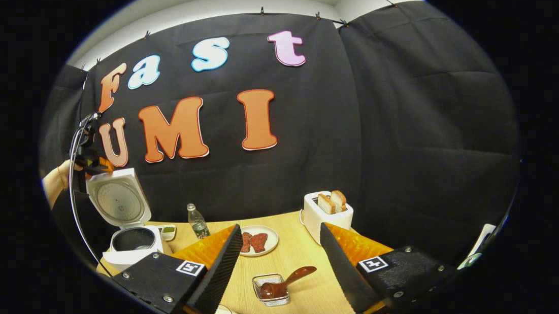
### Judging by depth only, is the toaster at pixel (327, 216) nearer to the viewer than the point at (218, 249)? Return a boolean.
False

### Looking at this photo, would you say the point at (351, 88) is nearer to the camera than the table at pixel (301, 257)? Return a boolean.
False

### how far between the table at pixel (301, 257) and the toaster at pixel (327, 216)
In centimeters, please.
Roughly 18.4 cm.

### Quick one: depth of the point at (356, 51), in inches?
Roughly 26.2 in.

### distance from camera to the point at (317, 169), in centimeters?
Roughly 79.9 cm.

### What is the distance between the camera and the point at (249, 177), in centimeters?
Roughly 73.5 cm.

